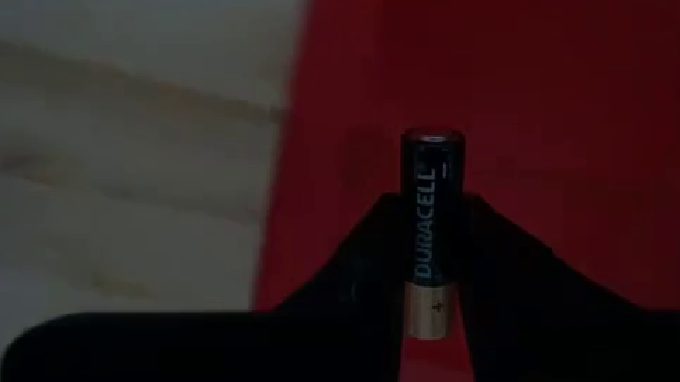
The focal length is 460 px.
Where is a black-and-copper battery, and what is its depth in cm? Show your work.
Position in the image: (431, 144)
Edge pixels: (432, 128), (432, 339)
Size in the image = 339 - 128 = 211 px
Real size ≈ 4.6 cm
Distance = focal length · real size / size in the image = 460 · 4.6 / 211 = 10.0 cm
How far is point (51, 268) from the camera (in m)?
0.18
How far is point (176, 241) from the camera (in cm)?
17.4
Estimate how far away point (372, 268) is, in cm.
6.6
